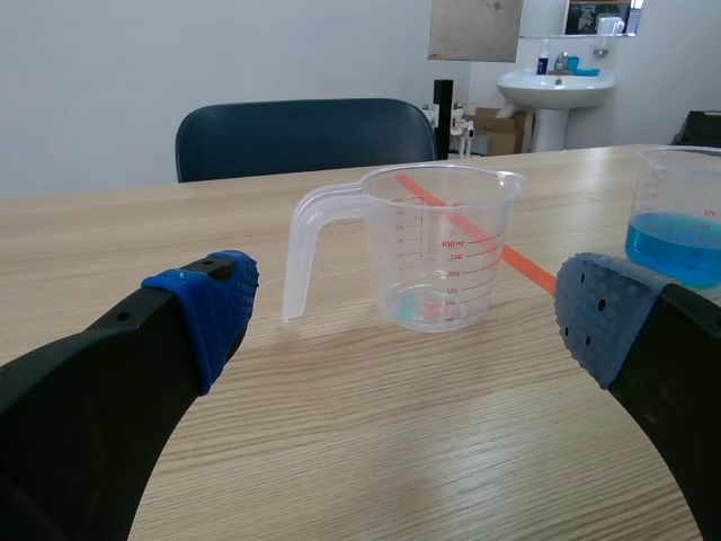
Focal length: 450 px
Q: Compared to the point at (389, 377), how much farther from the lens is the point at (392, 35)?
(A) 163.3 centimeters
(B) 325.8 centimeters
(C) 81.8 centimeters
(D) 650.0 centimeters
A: (A) 163.3 centimeters
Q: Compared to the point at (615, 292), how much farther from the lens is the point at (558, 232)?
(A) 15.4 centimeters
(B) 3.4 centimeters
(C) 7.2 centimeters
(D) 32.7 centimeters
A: (D) 32.7 centimeters
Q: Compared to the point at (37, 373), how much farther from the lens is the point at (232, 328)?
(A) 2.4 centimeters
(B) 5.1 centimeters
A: (B) 5.1 centimeters
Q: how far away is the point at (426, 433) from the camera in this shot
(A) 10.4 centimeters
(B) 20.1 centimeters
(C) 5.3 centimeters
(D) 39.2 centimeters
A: (B) 20.1 centimeters
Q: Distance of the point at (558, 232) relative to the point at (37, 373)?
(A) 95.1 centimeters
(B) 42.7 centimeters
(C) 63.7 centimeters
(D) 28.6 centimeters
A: (B) 42.7 centimeters
